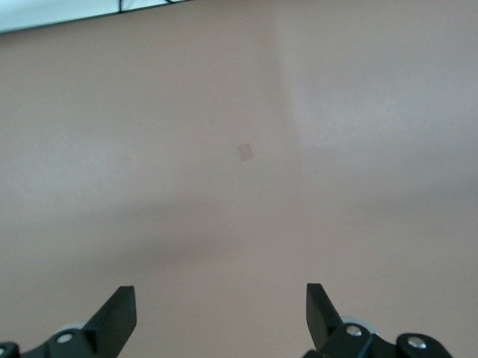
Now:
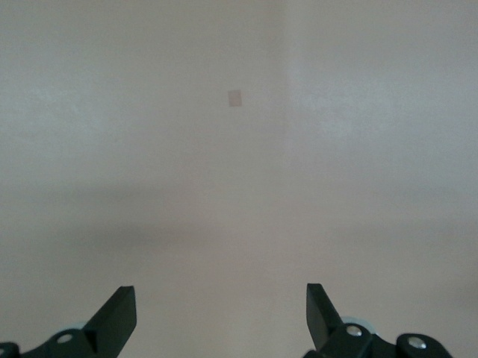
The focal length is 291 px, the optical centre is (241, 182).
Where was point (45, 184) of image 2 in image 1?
[79, 266]
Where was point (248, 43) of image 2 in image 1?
[249, 97]
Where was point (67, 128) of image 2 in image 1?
[91, 210]
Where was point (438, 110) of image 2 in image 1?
[459, 124]
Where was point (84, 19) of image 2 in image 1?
[90, 106]
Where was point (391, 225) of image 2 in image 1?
[432, 251]
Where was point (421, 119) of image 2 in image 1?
[442, 137]
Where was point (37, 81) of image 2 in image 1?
[57, 171]
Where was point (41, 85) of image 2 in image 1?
[61, 174]
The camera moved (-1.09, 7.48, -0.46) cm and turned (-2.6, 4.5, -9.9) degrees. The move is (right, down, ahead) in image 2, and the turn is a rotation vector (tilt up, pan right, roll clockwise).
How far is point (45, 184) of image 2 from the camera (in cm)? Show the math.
In image 1: (79, 266)
Lens distortion: small
Corrected for the turn = (79, 266) rotated by (2.6, -4.5, 9.9) degrees = (38, 224)
Parallax in y = 224 − 184 = 40 px
Pixels from centre = 224 − 182 = 42 px
Depth = (focal length × move down − pixels from centre × move ahead) / parallax = (291 × 7.48 − 42 × (-0.46)) / 40 = (2176.68 − (-19.32)) / 40 = 2196 / 40 = 54.9 cm
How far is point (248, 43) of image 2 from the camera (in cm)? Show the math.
In image 1: (249, 97)
Lens distortion: small
Corrected for the turn = (249, 97) rotated by (2.6, -4.5, 9.9) degrees = (242, 83)
Parallax in y = 83 − 43 = 40 px
Pixels from centre = 83 − 182 = -99 px
Depth = (focal length × move down − pixels from centre × move ahead) / parallax = (291 × 7.48 − (-99) × (-0.46)) / 40 = (2176.68 − 45.54) / 40 = 2131.14 / 40 = 53.3 cm
